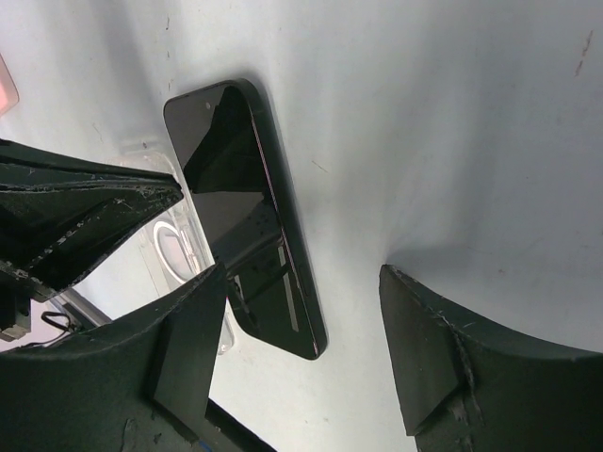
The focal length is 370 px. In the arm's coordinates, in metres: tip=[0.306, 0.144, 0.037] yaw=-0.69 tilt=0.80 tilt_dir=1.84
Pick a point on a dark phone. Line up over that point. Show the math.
Dark phone: at (220, 129)
Where the gripper would land: (334, 249)
Gap right in the image ≈ -0.055 m
Gap up in the image ≈ 0.048 m
Image right, in the arm's axes = (cos(yaw), sin(yaw)) = (cos(-0.69), sin(-0.69)) = (0.771, -0.637)
Image up, in the arm's axes = (-sin(yaw), cos(yaw)) = (0.637, 0.771)
Move = gap right * image right + gap up * image up = -0.055 * (0.771, -0.637) + 0.048 * (0.637, 0.771) = (-0.012, 0.072) m
New position = tip + move = (0.306, 0.144) + (-0.012, 0.072) = (0.294, 0.216) m
Distance to move = sqrt((-0.012)^2 + 0.072^2) = 0.073 m
Already lined up (within 0.02 m)? 0.073 >= 0.02, so no
